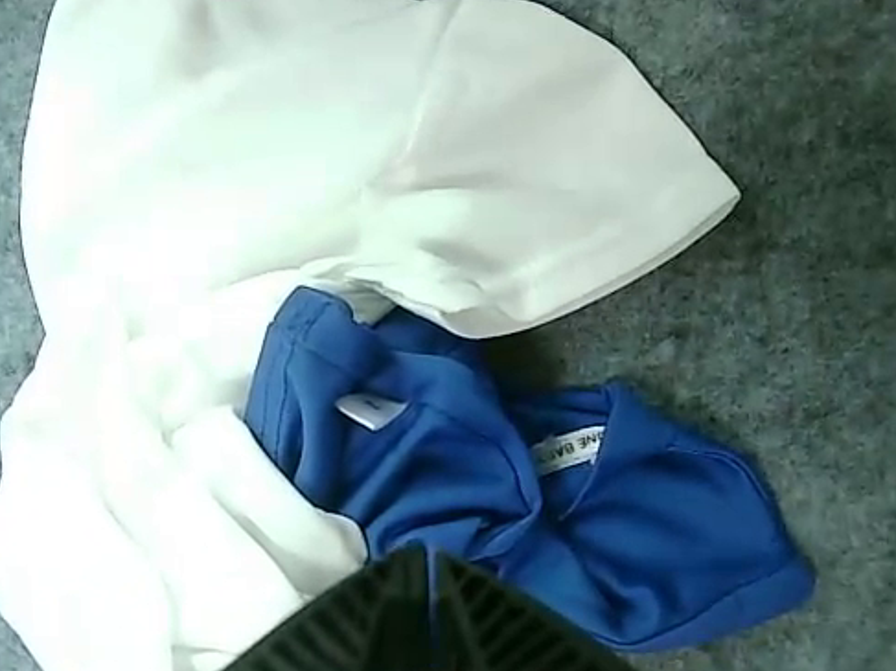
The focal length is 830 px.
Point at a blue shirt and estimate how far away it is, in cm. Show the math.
Location: (495, 493)
Opposite edges: (254, 381), (813, 589)
Span in pixels = sqrt((813 - 254)**2 + (589 - 381)**2) = 596 px
Real span ~ 17.0 cm
Distance = focal length * real span / span in pixels = 830 * 17.0 / 596 = 23.7 cm
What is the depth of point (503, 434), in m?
0.228
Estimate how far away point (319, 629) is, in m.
0.109
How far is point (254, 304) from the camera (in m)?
0.233
